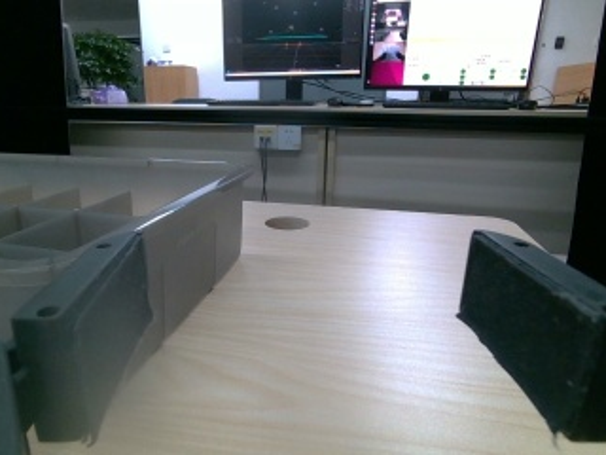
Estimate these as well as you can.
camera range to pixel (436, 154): 48.5 in
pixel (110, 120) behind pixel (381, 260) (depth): 37.0 in
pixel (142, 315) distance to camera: 3.6 in
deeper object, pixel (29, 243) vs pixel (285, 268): pixel (285, 268)
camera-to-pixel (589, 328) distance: 2.7 in
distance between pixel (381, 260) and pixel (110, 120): 48.5 in
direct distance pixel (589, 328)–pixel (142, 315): 3.3 in
